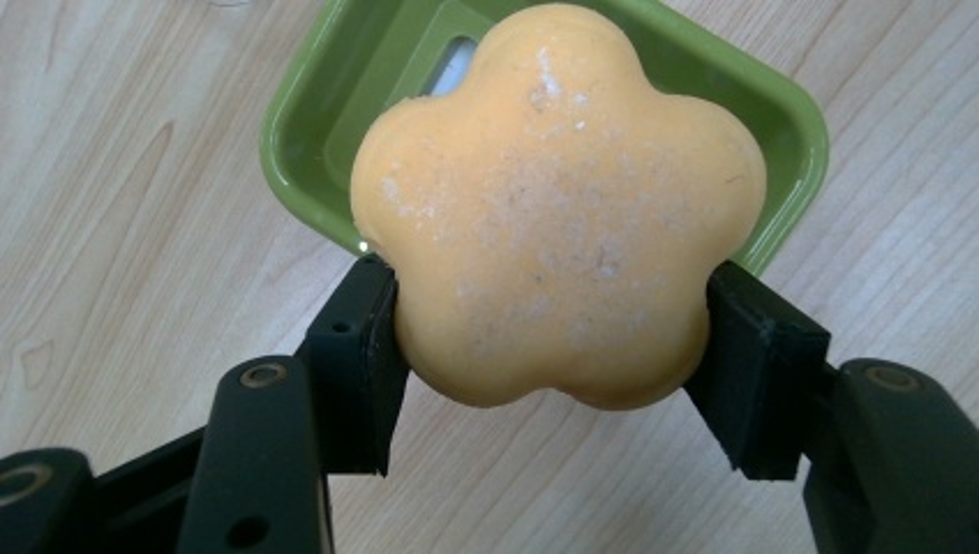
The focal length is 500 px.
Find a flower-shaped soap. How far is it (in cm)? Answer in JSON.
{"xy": [559, 185], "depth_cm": 7.6}
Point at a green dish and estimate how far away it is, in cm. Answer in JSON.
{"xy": [368, 63], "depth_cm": 14.7}
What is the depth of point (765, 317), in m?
0.072
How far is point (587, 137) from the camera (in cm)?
7.5
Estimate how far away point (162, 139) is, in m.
0.170
